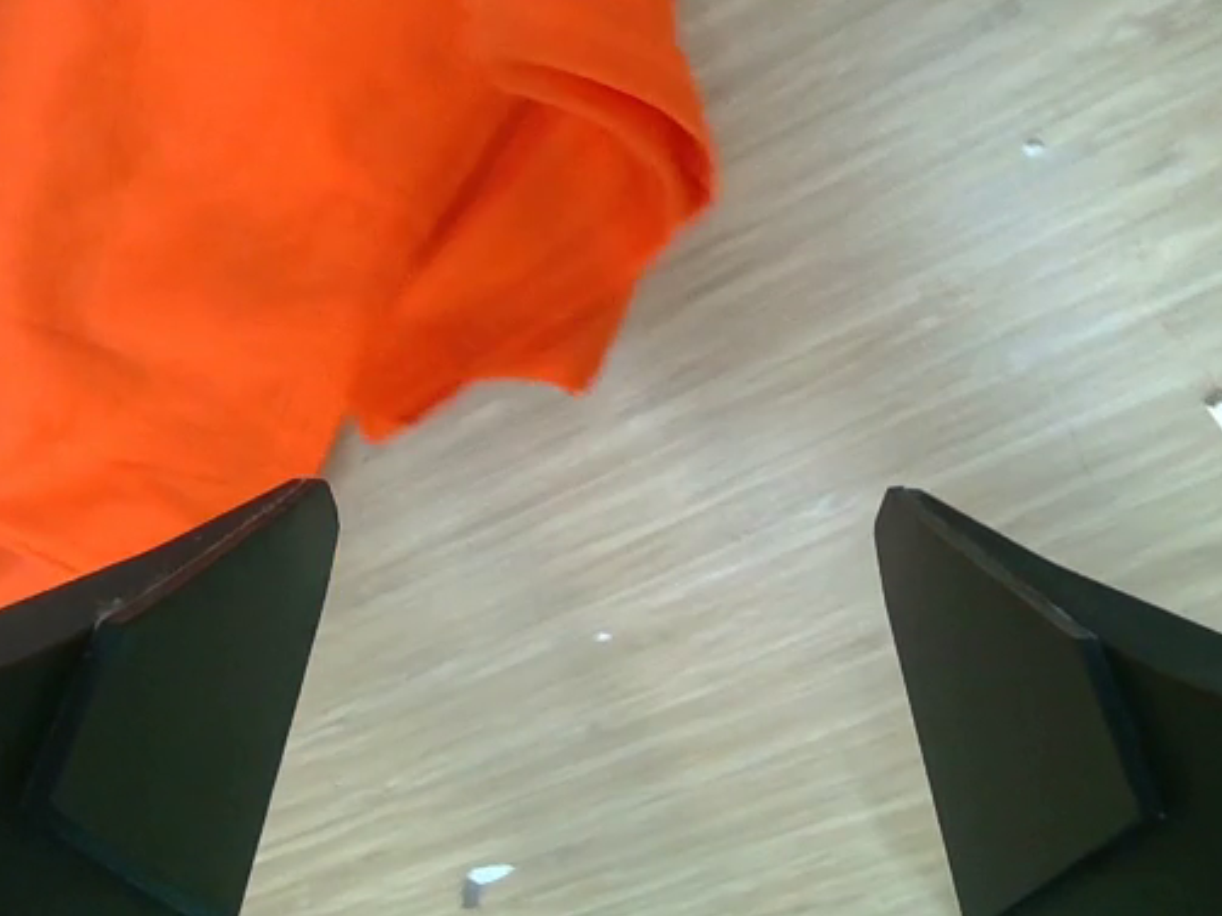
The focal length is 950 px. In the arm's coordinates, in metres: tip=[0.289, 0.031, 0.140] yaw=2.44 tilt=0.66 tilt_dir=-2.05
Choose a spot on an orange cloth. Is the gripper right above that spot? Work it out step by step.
Orange cloth: pixel (307, 134)
Spot straight below the gripper: (679, 358)
Gap right in the picture ≈ -0.095 m
Gap up in the picture ≈ 0.060 m
Picture right, in the arm's axes = (cos(yaw), sin(yaw)) = (cos(2.44), sin(2.44)) = (-0.764, 0.645)
Picture up, in the arm's axes = (-sin(yaw), cos(yaw)) = (-0.645, -0.764)
Move = gap right × picture right + gap up × picture up = -0.095 × (-0.764, 0.645) + 0.060 × (-0.645, -0.764) = (0.034, -0.107) m
Target = tip + move = (0.289, 0.031) + (0.034, -0.107) = (0.323, -0.076) m
Distance to move = √(0.034² + (-0.107)²) = 0.112 m
Lined up (within 0.02 m)? 0.112 ≥ 0.02, so no
